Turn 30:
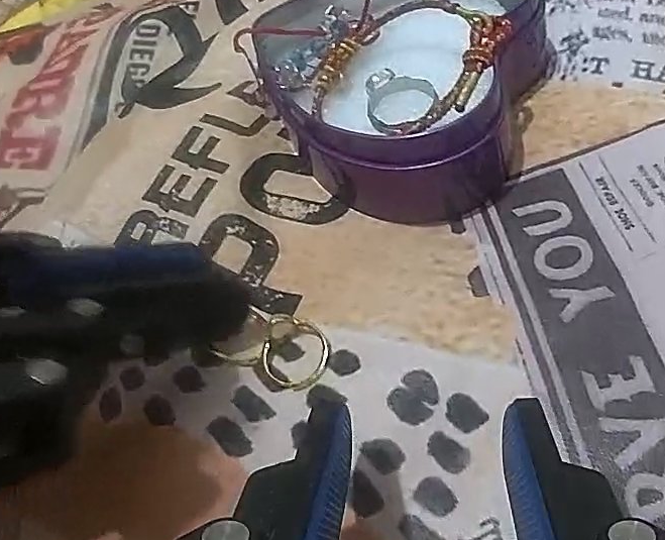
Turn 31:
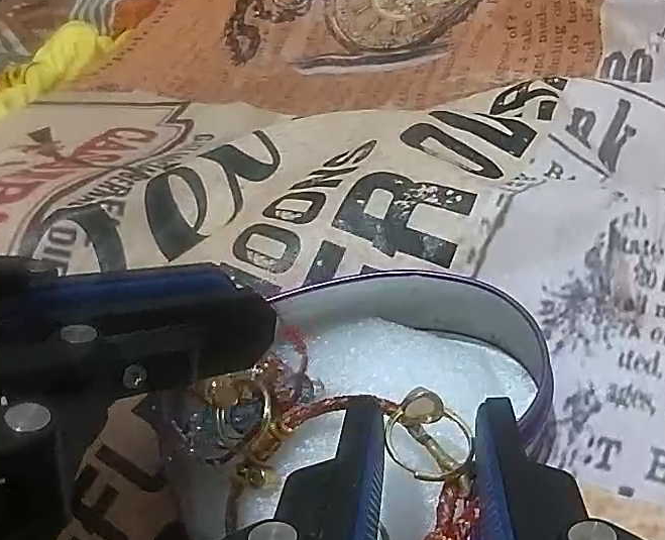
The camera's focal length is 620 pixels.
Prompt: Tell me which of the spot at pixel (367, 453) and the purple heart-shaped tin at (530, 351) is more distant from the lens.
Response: the purple heart-shaped tin at (530, 351)

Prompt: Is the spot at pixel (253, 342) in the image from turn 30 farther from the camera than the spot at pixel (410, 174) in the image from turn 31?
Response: no

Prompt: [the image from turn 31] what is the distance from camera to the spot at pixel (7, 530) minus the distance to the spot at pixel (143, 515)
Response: -8.9 centimetres

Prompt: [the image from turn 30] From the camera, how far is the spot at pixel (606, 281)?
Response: 14.8 centimetres

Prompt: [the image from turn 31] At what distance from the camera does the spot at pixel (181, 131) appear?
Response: 40.0 centimetres

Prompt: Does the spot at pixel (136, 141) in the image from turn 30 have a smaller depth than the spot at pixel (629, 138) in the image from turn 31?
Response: yes

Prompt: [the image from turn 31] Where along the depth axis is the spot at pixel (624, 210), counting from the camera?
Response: 19.1 centimetres

